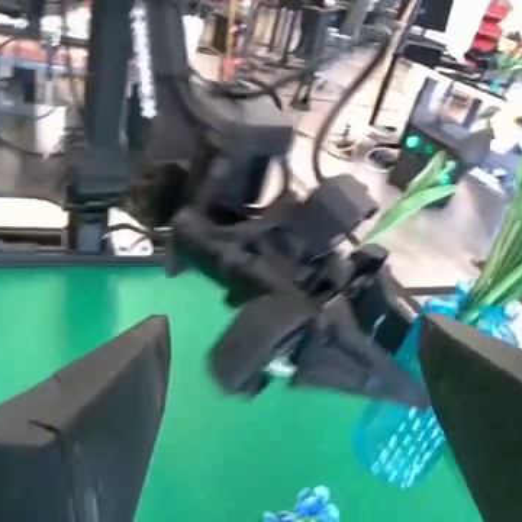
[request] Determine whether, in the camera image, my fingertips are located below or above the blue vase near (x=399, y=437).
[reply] above
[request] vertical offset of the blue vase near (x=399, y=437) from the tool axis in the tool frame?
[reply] 16.8 centimeters down
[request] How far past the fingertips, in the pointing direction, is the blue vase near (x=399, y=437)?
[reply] 15.7 centimeters
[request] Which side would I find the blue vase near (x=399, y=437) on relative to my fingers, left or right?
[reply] right
